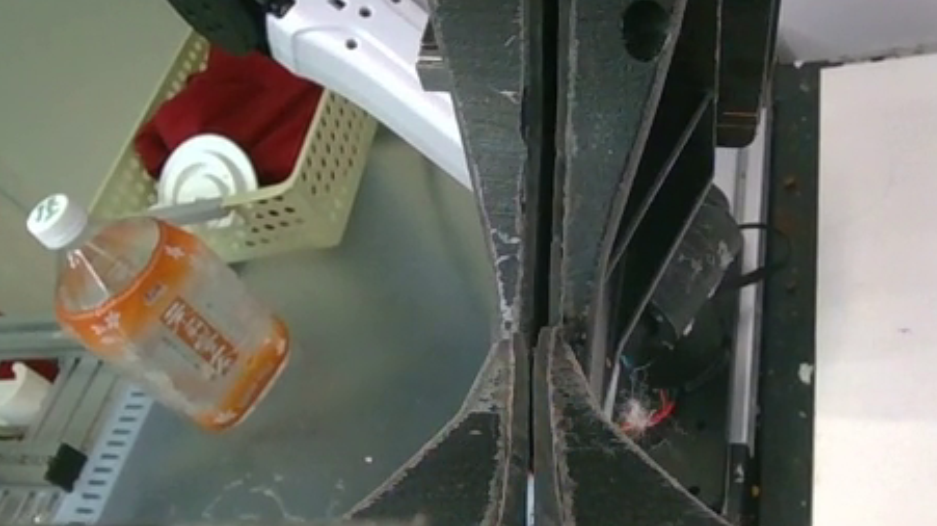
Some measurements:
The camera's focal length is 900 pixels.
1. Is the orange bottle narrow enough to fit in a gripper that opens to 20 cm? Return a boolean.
True
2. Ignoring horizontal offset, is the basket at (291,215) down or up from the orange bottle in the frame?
Up
